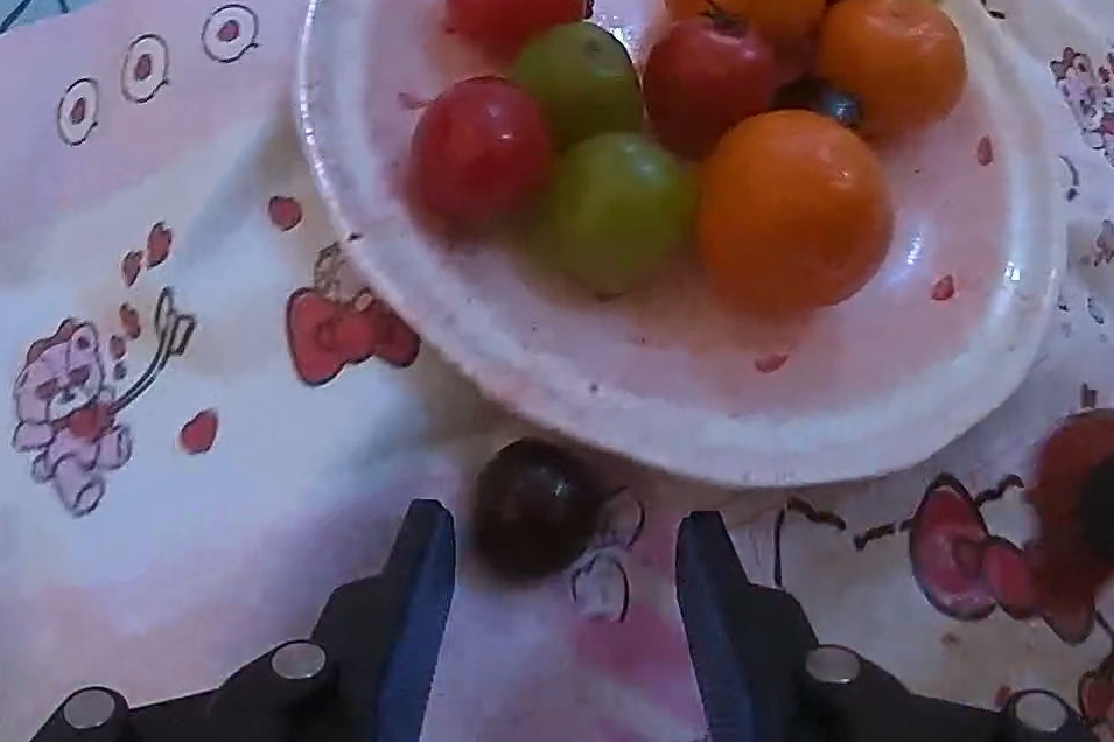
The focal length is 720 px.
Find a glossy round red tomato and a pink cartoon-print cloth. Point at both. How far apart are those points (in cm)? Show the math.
Glossy round red tomato: at (483, 152), depth ~ 13.4 cm
Pink cartoon-print cloth: at (16, 389), depth ~ 12.4 cm
Gap in the image plane ~ 11.4 cm
Depth gap = 13.4 - 12.4 = 1.0 cm
Total distance = sqrt(gap in the image plane**2 + depth gap**2) = sqrt(11.4**2 + 1.0**2) = 11.4 cm
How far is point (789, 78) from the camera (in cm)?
16.8
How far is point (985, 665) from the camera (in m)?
0.130
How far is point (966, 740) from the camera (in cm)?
6.5
